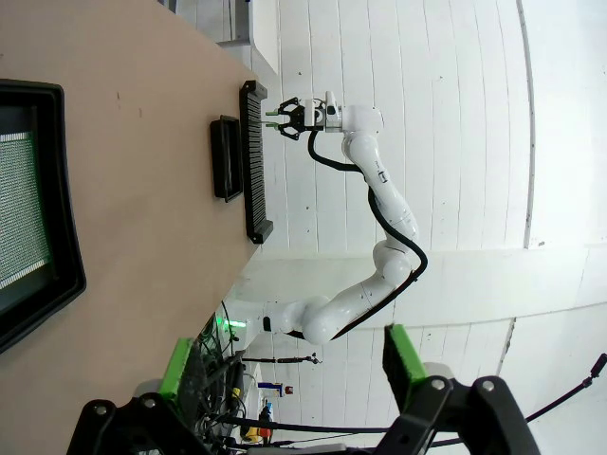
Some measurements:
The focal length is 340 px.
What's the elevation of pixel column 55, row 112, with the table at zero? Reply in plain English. Its height is 0.025 m.
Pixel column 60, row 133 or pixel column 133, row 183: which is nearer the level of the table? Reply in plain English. Pixel column 133, row 183 is lower.
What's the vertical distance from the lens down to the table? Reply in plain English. It's 0.253 m up.
